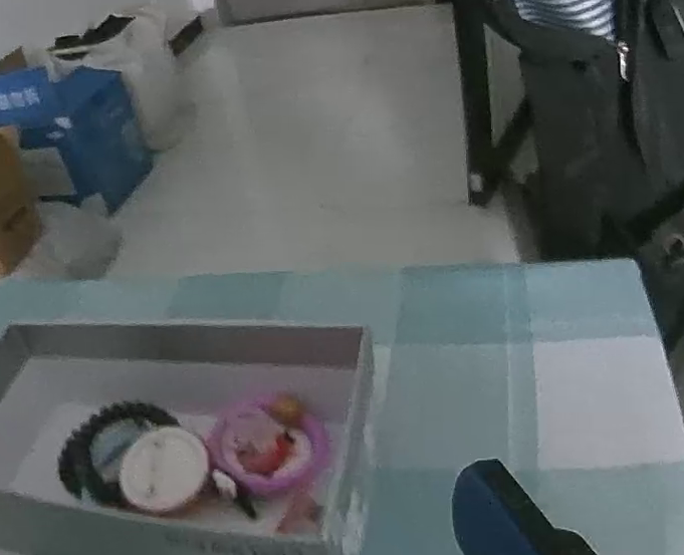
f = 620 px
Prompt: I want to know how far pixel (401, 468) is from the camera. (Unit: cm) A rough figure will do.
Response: 26 cm.

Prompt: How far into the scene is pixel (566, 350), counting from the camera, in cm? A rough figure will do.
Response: 30 cm.

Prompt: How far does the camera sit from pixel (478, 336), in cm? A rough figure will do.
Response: 31 cm.

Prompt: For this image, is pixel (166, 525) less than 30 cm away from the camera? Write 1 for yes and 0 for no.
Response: 1

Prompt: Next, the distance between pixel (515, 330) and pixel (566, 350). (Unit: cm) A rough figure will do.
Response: 3 cm.

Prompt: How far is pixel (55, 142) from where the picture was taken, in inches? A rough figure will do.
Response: 46 in.

